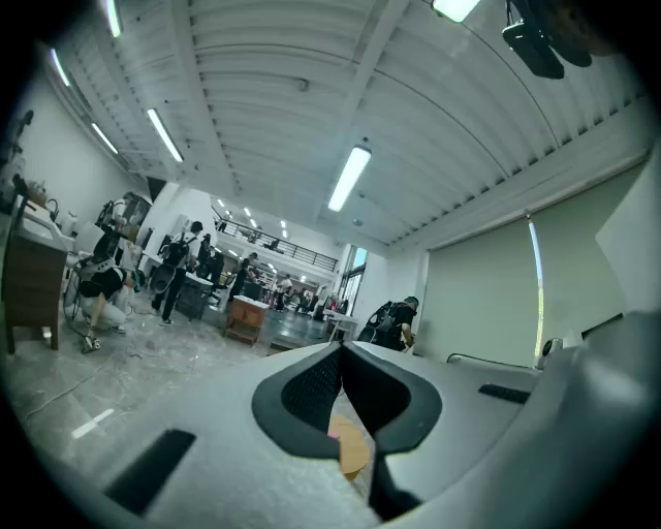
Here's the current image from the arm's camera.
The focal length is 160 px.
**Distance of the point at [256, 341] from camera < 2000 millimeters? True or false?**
False.

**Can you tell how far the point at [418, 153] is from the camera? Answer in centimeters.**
Approximately 140 centimeters.

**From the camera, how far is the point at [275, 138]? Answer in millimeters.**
Approximately 1661 millimeters.

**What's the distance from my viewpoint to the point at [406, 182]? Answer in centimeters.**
Approximately 184 centimeters.

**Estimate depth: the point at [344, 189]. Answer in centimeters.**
Approximately 186 centimeters.

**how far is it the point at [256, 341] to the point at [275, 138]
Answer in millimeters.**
Approximately 3379 millimeters.

